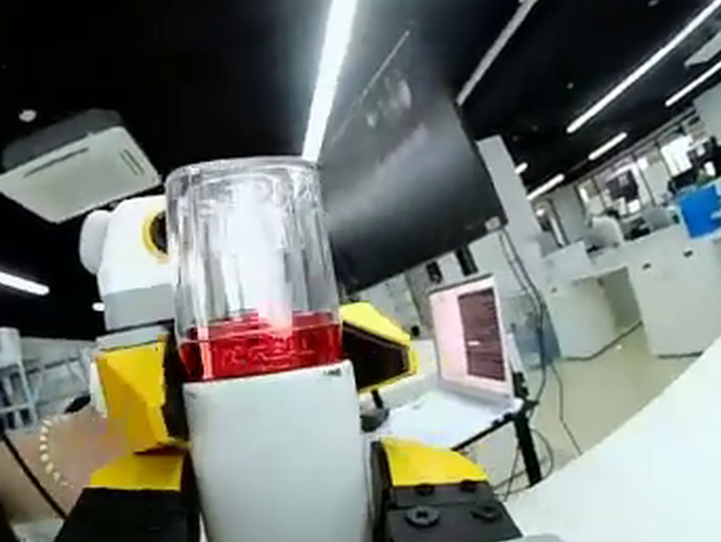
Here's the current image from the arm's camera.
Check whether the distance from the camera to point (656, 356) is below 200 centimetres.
No.
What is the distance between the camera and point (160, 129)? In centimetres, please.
Approximately 271.8 centimetres.
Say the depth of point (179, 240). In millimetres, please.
Approximately 95 millimetres.
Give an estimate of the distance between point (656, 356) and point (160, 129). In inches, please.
Approximately 152.6 inches.
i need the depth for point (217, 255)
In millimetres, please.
Approximately 92 millimetres.
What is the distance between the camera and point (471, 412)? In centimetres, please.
Approximately 81.3 centimetres.
